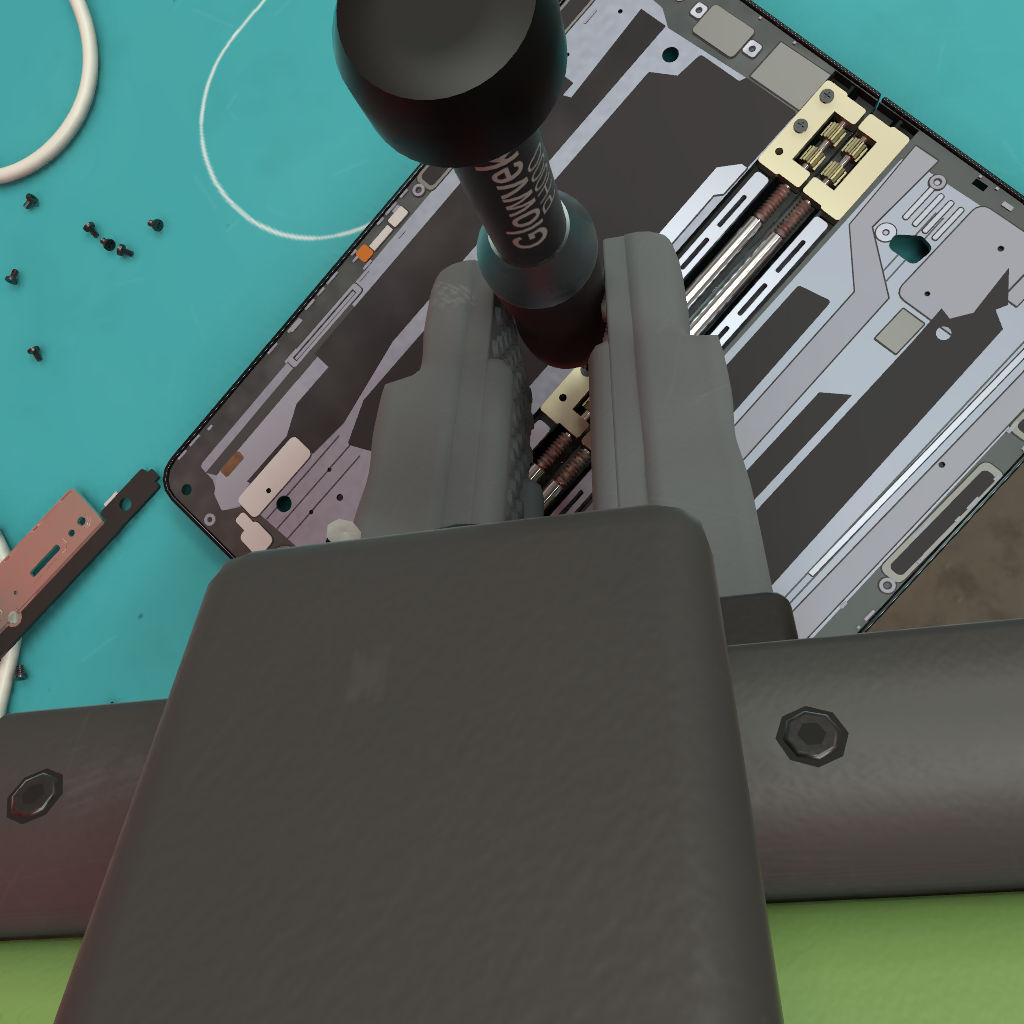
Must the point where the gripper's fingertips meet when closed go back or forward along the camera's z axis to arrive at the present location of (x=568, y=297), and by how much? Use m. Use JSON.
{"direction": "back", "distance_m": 0.029}

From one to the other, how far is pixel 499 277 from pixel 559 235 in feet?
0.035

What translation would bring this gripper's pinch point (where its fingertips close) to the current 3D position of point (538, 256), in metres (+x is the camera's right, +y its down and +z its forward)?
(-0.005, -0.001, -0.037)

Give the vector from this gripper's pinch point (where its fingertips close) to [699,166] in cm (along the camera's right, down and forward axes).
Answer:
(2.9, -3.9, 3.7)

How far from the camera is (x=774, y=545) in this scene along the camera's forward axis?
18.4 centimetres

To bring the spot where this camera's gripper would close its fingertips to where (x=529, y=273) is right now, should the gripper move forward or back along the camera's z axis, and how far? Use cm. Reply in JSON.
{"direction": "back", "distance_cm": 3.4}

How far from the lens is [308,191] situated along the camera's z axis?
0.704ft

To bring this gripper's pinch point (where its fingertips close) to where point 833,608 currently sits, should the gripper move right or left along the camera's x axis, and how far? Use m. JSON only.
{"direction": "right", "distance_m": 0.052}

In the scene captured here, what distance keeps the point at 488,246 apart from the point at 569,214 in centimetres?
1.1

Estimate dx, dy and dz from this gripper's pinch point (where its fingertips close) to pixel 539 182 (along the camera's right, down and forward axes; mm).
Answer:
(-6, -4, -54)

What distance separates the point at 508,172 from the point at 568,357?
0.200ft

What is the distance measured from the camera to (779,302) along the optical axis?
18.7cm

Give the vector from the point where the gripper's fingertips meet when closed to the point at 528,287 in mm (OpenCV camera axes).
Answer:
(-6, 2, -32)

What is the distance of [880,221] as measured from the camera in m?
0.185

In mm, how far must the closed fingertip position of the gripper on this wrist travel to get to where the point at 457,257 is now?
54

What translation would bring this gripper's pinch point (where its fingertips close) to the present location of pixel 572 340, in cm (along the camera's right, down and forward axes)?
(0.1, 0.4, -0.8)

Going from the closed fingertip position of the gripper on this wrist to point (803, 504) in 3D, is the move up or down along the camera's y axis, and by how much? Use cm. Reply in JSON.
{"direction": "down", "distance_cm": 2.9}

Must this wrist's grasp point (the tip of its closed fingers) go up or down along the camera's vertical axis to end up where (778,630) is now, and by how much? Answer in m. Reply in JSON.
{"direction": "down", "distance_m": 0.041}

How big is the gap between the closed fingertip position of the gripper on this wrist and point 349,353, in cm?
6.5

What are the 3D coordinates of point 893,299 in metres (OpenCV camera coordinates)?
(0.073, -0.041, 0.183)
